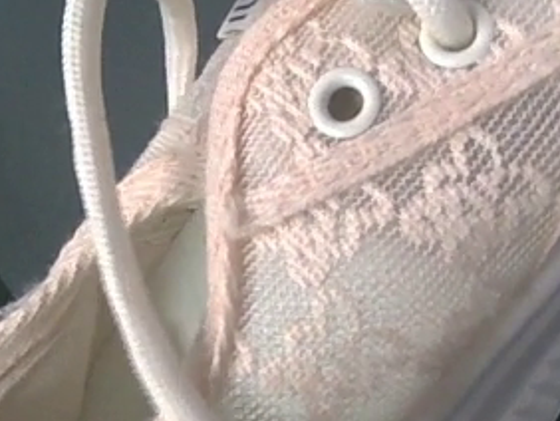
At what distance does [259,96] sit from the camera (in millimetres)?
100

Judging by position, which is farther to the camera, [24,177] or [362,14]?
[24,177]

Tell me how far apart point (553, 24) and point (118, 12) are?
0.187 m

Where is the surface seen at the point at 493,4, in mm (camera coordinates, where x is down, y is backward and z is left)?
(-24, -94, -25)

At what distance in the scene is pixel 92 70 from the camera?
0.105 m

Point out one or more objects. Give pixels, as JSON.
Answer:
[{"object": "lace strand", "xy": [100, 167]}]

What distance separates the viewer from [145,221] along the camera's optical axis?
0.112 metres

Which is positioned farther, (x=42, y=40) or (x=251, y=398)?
(x=42, y=40)

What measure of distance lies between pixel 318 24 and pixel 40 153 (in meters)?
0.184

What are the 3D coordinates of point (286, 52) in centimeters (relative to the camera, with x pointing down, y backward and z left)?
(-2.0, -10.0, -0.1)

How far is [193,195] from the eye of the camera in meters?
0.110

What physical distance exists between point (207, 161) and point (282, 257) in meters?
0.017

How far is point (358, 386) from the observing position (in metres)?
0.096

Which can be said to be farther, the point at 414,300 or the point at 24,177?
the point at 24,177

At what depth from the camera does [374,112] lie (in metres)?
0.095

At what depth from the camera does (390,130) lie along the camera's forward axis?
9.4 cm

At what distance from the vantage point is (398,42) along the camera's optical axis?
97 mm

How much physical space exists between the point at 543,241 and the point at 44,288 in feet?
0.236
